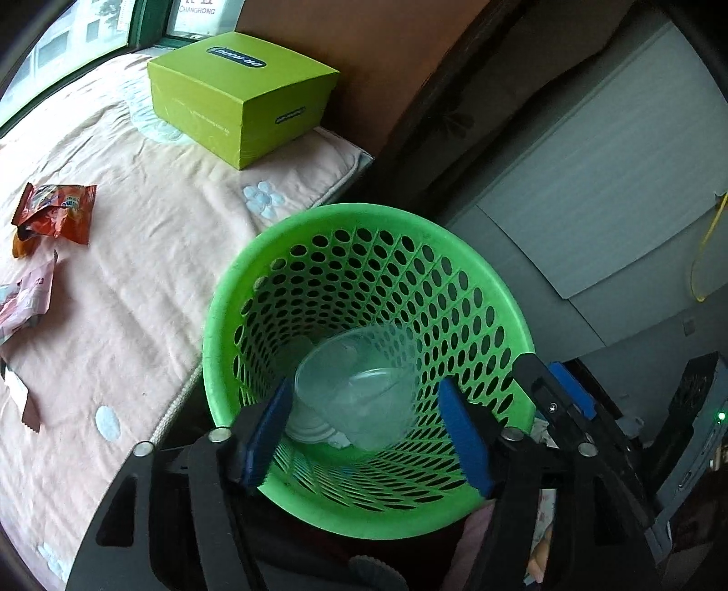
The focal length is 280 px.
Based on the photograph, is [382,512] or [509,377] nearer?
[382,512]

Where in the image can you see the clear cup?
(360,391)

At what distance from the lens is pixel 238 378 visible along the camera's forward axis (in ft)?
0.569

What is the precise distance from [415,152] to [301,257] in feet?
1.768

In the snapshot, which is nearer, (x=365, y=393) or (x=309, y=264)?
(x=309, y=264)

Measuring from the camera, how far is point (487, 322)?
27.4cm

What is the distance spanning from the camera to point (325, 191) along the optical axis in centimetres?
27.8

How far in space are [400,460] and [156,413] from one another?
0.259 metres

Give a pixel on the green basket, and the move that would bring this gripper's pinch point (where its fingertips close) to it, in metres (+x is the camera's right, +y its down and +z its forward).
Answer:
[319,218], offset (-0.038, -0.112, 0.099)

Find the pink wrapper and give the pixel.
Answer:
[23, 300]

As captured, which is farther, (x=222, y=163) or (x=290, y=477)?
(x=222, y=163)

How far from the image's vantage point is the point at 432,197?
712 millimetres

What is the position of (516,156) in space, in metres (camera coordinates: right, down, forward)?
(0.311, -0.311, 0.444)

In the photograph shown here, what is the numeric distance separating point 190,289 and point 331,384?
0.794 ft

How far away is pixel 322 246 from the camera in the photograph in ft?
0.847

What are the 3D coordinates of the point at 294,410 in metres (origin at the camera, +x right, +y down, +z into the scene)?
(-0.091, 0.134, 0.347)

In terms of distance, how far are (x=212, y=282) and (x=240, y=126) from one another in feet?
0.472

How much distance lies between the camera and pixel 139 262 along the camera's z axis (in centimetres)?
17.2

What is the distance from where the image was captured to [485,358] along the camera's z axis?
0.274 metres

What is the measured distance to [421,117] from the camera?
1.053 feet
